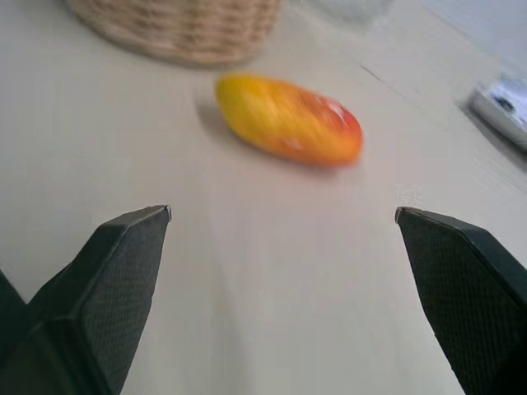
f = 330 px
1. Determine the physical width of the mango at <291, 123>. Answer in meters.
0.053
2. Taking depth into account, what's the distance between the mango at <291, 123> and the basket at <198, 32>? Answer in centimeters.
10.7
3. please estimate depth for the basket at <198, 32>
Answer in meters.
0.248
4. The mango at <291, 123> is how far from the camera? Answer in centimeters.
21.9
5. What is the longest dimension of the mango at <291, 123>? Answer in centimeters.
11.3
